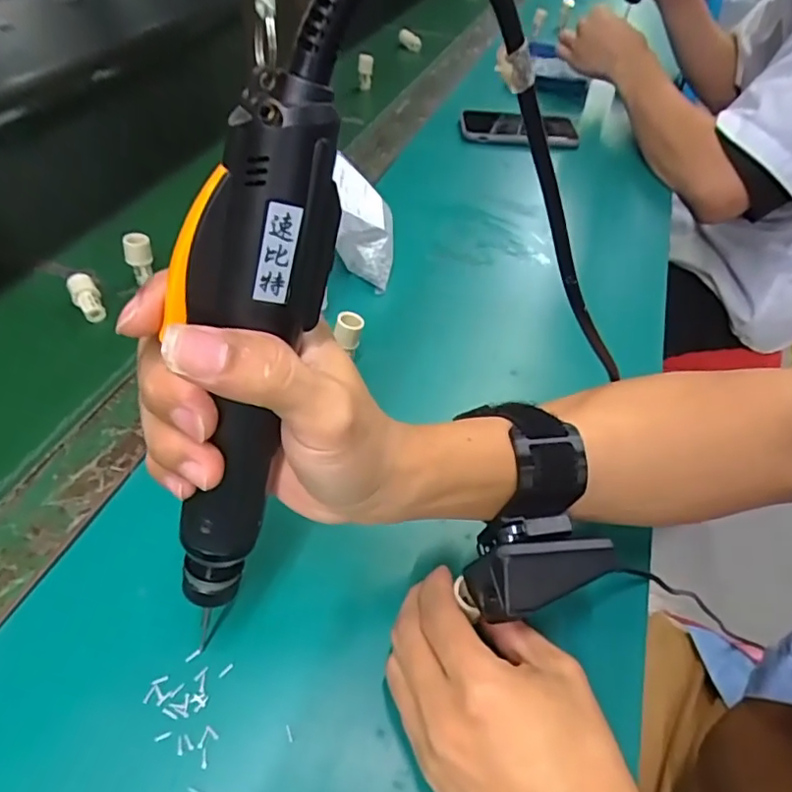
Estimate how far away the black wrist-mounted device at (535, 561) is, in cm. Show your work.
Edges: (466, 614), (610, 540)
Real size parallel to the image plane ≈ 7.3 cm
Apparent size = √((610 − 466)² + (614 − 540)²) = 162 px
Focal length ≈ 580 px
Depth = focal length × real size ÷ apparent size = 580 × 7.3 ÷ 162 = 26.1 cm
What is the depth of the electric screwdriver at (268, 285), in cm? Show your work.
Edges: (327, 87), (187, 597)
Real size parallel to the image plane ≈ 18.9 cm
Apparent size = √((327 − 187)² + (597 − 87)²) = 529 px
Depth = focal length × real size ÷ apparent size = 580 × 18.9 ÷ 529 = 20.7 cm
